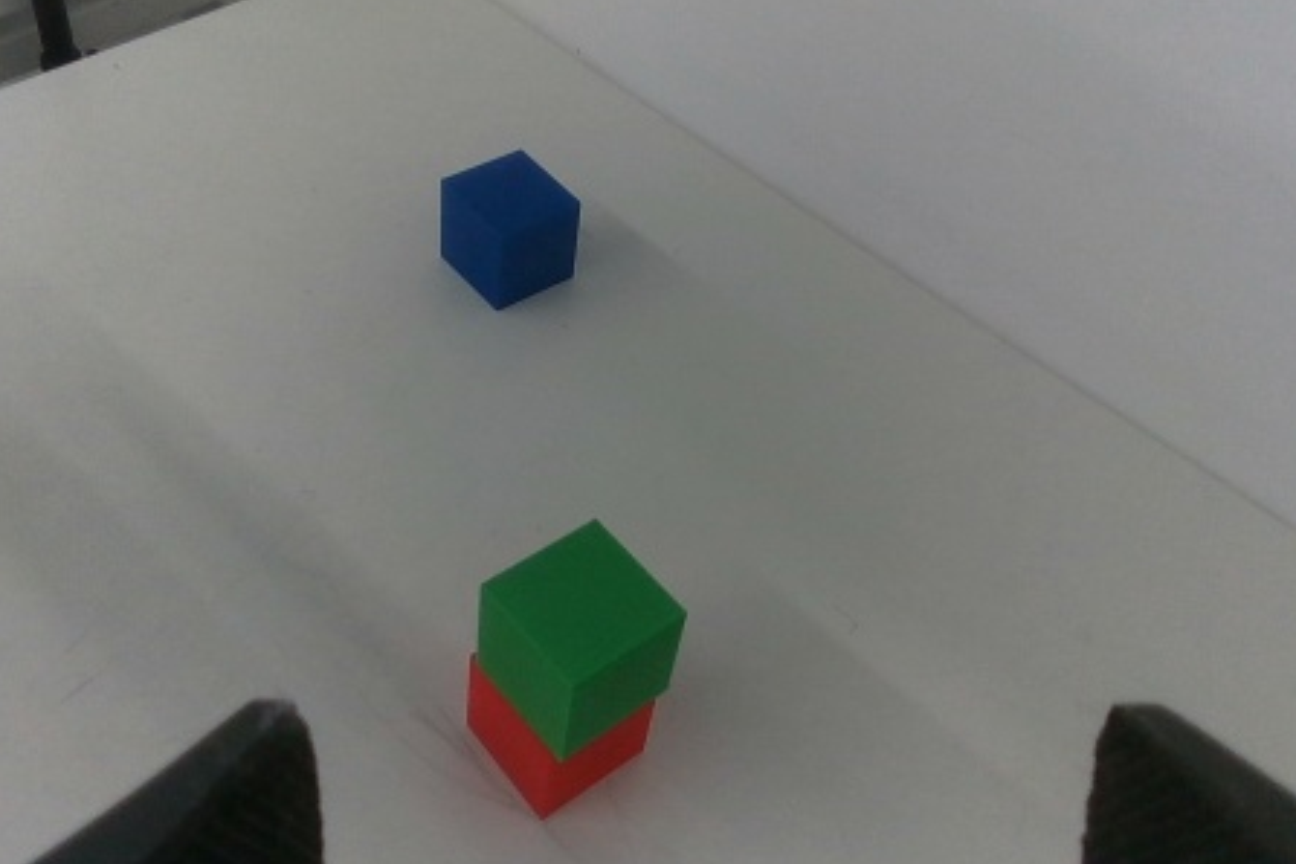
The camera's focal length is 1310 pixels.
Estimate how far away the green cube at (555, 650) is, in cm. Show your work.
Physical span ≈ 6.7 cm
Opposite edges: (500, 688), (657, 580)
Span in the image = sqrt((657 - 500)^2 + (688 - 580)^2) = 191 px
Distance = focal length * physical span / span in the image = 1310 * 6.7 / 191 = 46.0 cm
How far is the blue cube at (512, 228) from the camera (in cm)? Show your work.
Physical span ≈ 7.4 cm
Opposite edges: (445, 254), (578, 203)
Span in the image = sqrt((578 - 445)^2 + (254 - 203)^2) = 142 px
Distance = focal length * physical span / span in the image = 1310 * 7.4 / 142 = 68.3 cm
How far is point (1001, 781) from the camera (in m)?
0.523
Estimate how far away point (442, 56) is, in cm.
80.9
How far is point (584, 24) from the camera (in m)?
0.819
